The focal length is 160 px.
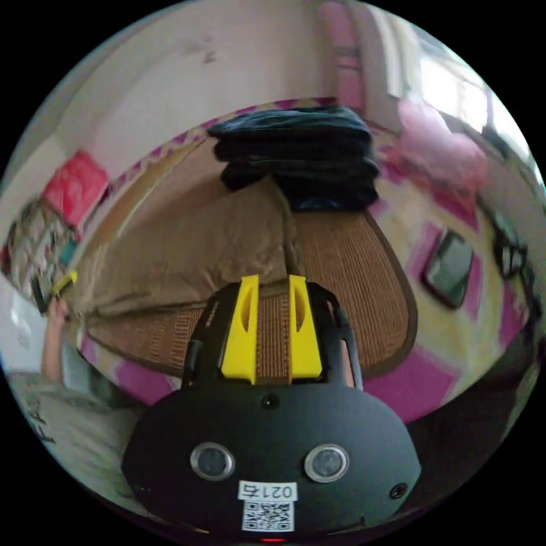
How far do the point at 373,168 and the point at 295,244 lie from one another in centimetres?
21.2

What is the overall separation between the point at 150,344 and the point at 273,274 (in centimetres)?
24.7

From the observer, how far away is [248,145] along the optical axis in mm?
247

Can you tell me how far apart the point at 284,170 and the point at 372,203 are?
190 millimetres

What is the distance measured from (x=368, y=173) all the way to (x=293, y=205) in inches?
6.26

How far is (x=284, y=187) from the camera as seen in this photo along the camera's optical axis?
0.297 metres

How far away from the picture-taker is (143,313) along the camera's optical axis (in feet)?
0.829

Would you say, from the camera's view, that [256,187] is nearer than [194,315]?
No

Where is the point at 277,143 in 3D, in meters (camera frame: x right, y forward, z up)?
(0.006, 0.231, 0.241)

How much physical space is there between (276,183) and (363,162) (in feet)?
0.569

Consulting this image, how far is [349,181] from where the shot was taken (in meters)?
0.246

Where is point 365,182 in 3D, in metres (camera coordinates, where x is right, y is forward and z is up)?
(0.171, 0.242, 0.176)

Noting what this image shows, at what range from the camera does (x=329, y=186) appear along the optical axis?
10.45 inches

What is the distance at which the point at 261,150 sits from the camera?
9.74 inches

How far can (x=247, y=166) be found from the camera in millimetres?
280

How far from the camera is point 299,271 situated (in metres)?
0.224

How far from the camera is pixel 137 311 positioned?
0.846ft

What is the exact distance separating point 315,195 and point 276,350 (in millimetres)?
285

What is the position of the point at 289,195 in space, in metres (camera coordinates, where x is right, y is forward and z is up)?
(0.030, 0.304, 0.166)
